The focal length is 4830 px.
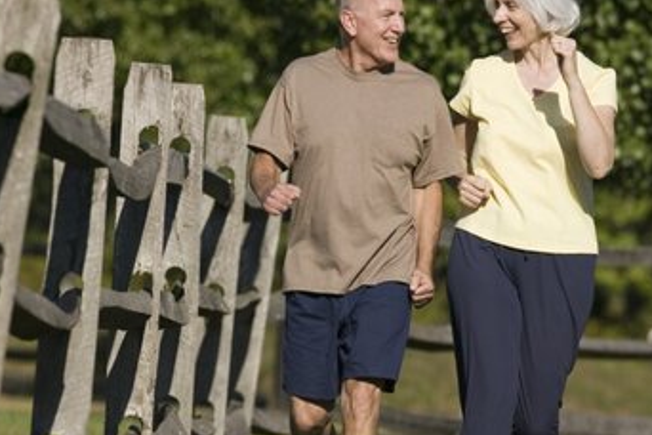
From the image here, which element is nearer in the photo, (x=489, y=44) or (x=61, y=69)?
(x=61, y=69)

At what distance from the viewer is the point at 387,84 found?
15.8m

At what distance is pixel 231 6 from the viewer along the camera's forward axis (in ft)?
155

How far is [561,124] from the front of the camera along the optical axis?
16.0 meters

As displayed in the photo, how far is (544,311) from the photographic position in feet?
52.6

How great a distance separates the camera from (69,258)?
14703 millimetres

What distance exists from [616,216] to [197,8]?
3194cm

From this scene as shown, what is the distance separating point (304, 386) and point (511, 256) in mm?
813

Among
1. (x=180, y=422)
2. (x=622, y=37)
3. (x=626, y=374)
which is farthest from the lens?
(x=626, y=374)

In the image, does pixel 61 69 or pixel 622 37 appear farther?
pixel 622 37

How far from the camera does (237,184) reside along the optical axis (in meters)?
22.0

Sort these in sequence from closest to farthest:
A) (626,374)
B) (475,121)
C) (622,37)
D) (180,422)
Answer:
(475,121)
(180,422)
(622,37)
(626,374)

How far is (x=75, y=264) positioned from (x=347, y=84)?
1468mm

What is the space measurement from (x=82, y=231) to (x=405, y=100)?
1.51m

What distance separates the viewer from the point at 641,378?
67.0 meters

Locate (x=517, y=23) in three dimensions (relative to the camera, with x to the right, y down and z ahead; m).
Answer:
(0.63, -0.64, 15.97)

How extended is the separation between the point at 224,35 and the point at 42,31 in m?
35.5

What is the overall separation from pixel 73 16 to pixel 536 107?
29.2 meters

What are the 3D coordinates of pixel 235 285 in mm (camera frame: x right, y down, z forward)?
(-421, 315, 22431)

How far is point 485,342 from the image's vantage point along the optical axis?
627 inches

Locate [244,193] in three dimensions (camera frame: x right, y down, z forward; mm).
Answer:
(-380, -112, 22621)

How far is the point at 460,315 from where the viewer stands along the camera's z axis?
52.4ft
